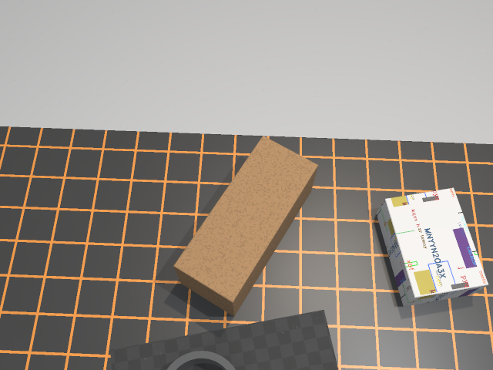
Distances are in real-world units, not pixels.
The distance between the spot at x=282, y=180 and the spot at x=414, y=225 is 17.1cm.
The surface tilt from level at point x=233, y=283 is 0°.
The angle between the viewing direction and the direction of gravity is 24°.
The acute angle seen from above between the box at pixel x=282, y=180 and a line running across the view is 59°.
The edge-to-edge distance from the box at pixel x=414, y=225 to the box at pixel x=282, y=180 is 9.1cm.
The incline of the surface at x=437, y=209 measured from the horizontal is 0°.
